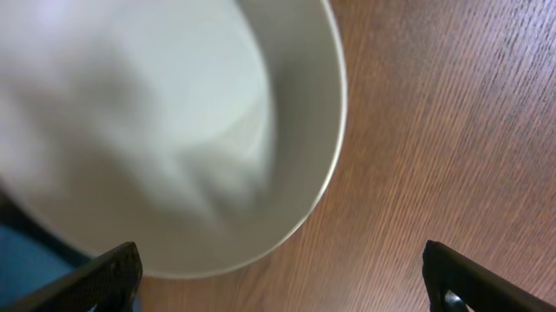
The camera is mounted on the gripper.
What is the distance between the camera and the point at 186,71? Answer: ~6.8 inches
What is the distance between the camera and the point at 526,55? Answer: ~5.7 inches
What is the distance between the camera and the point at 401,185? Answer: ~7.0 inches
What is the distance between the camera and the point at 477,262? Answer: ~7.5 inches
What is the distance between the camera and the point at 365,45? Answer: ~6.0 inches
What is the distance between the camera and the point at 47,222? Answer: ~6.8 inches
